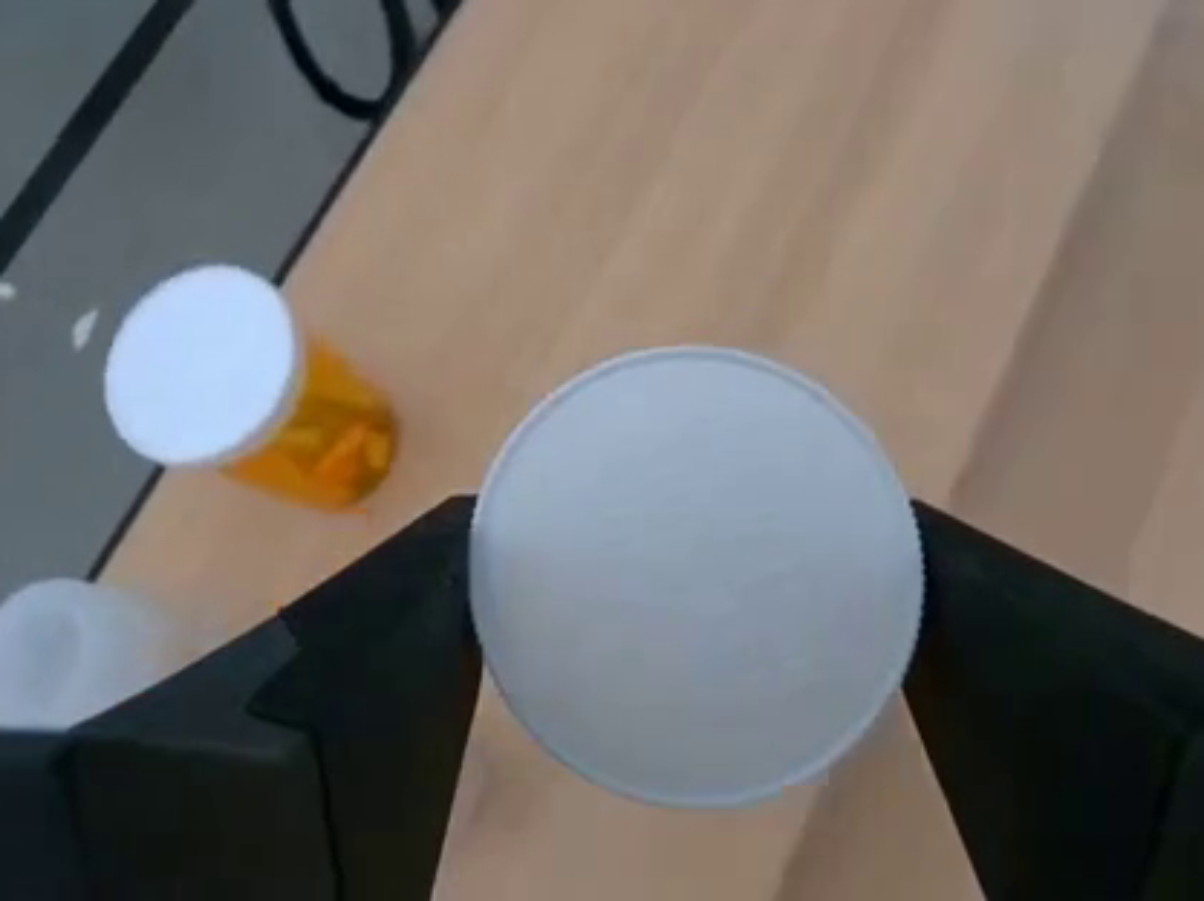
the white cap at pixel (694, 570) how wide roughly 4.3 centimeters
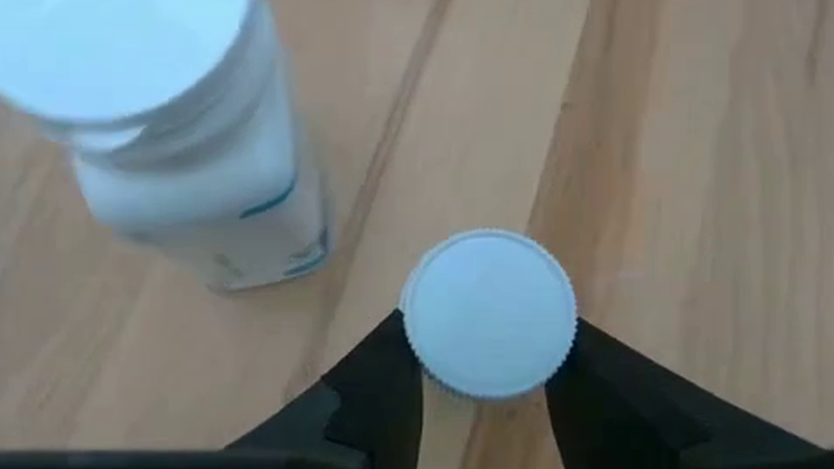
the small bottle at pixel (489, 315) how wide roughly 2.6 centimeters
